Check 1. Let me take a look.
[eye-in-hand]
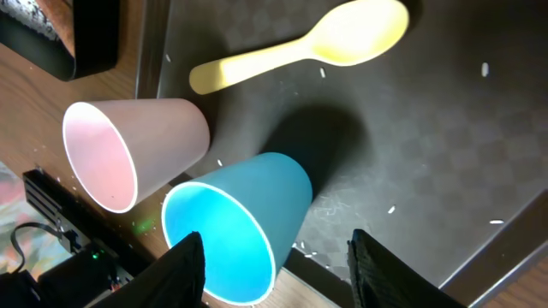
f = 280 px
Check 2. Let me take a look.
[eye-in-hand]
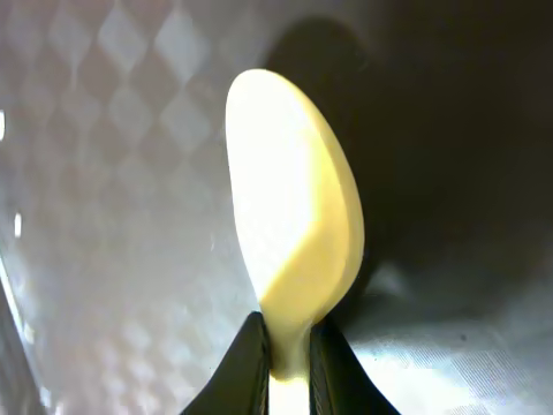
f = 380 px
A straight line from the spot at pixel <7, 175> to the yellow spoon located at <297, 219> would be eleven centimetres long.
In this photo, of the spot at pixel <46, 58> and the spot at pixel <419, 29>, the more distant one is the spot at pixel <46, 58>.
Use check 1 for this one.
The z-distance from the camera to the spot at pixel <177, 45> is twenty-three centimetres.
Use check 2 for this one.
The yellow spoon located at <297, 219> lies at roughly eight centimetres from the camera.
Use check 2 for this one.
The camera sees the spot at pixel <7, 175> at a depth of thirteen centimetres.
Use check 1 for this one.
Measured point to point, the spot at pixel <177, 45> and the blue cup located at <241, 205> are sixteen centimetres apart.
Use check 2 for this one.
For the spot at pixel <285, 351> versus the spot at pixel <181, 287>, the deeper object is the spot at pixel <181, 287>.
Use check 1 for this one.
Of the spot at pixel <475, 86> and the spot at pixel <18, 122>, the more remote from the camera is the spot at pixel <18, 122>.
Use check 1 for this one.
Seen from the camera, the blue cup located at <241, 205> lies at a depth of thirteen centimetres.
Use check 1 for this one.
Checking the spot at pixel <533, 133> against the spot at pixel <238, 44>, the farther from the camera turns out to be the spot at pixel <238, 44>.
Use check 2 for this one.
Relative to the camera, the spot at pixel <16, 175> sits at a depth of thirteen centimetres.
